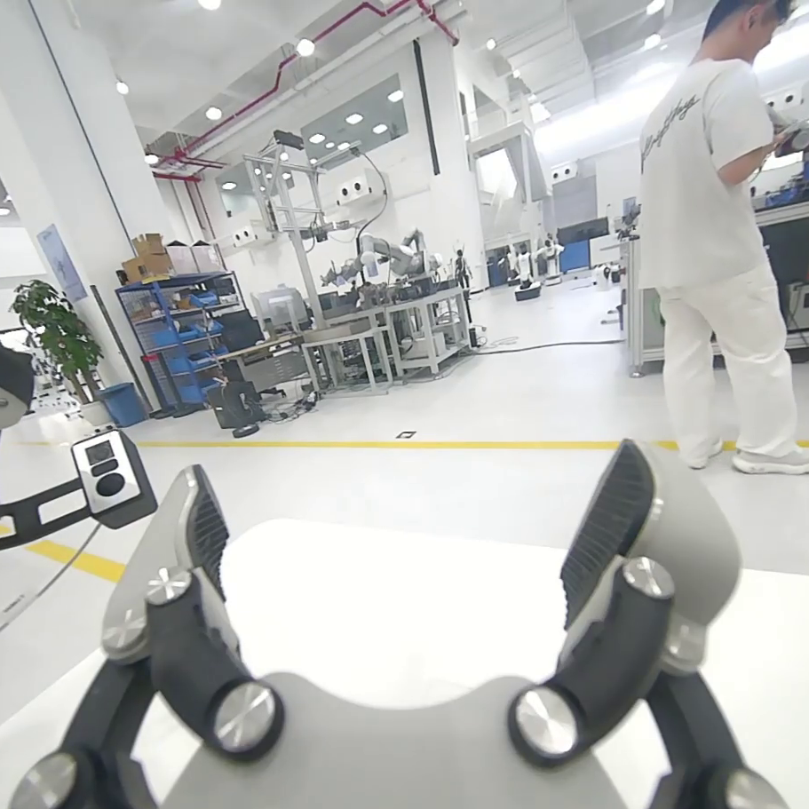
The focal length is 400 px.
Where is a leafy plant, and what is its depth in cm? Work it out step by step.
Position in the image: (43, 307)
Endpoints: (46, 351), (83, 323)
Size in pixels = sqrt((83 - 46)^2 + (351 - 323)^2) = 46 px
Real size ≈ 51.1 cm
Depth = focal length * real size / size in pixels = 400 * 51.1 / 46 = 444.3 cm
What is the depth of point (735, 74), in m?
1.172
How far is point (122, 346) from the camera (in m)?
4.455
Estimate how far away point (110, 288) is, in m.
4.292
